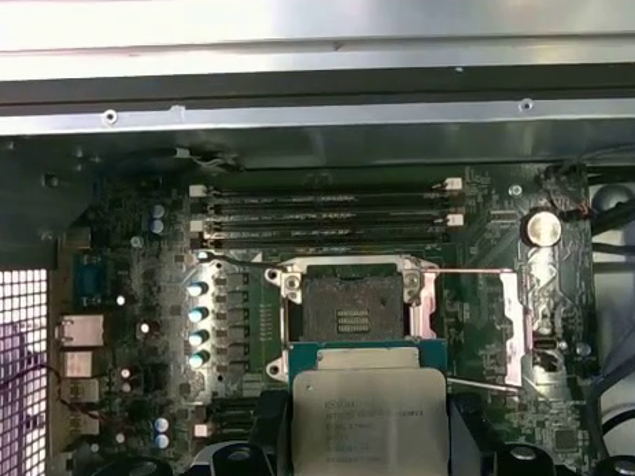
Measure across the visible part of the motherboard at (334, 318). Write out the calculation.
True span ≈ 30.1 cm
Edge pixels: (62, 318), (594, 318)
Apparent span = 594 - 62 = 532 px
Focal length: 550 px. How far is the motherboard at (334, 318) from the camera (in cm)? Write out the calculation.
Distance = focal length · true span / apparent span = 550 · 30.1 / 532 = 31.1 cm
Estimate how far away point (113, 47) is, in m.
0.359
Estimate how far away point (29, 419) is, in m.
0.270
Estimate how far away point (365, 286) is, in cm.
32.0
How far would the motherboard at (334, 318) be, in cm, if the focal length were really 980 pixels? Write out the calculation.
Distance = focal length · true span / apparent span = 980 · 30.1 / 532 = 55.4 cm
